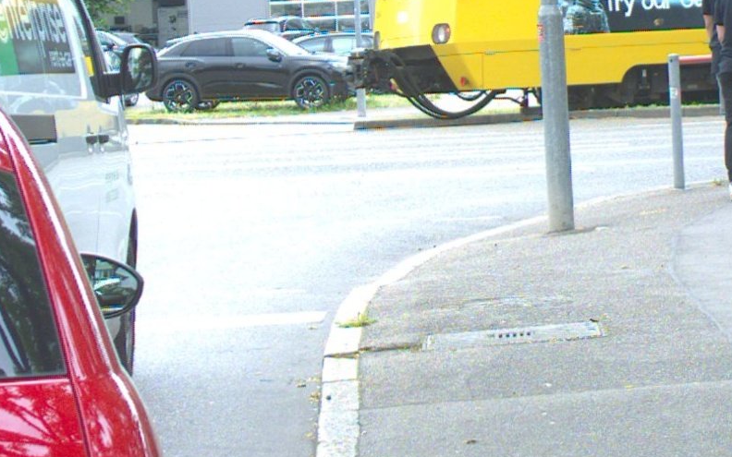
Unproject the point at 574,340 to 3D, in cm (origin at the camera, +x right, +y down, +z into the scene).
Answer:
(88, 47, 1339)

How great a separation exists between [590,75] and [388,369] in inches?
938

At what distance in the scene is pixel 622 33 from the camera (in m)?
37.0

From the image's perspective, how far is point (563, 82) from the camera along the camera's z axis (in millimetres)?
36851

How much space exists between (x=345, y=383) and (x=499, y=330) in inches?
34.5

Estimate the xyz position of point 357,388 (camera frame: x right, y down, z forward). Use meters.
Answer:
(-0.03, 0.63, 12.61)

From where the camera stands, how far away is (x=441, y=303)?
15.5 m

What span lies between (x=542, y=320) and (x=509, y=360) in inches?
51.0

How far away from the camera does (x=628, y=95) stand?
37.4m

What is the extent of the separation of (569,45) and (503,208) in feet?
44.7

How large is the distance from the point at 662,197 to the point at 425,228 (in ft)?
7.88

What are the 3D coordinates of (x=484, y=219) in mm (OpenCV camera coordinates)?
(842, -62, 22451)

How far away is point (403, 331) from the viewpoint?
14383mm

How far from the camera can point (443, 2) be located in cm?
3655

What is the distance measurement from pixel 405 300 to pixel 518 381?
372cm

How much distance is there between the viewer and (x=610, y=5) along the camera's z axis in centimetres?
3696

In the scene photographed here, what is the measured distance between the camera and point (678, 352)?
1297cm

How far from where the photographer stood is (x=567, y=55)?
36.7 metres
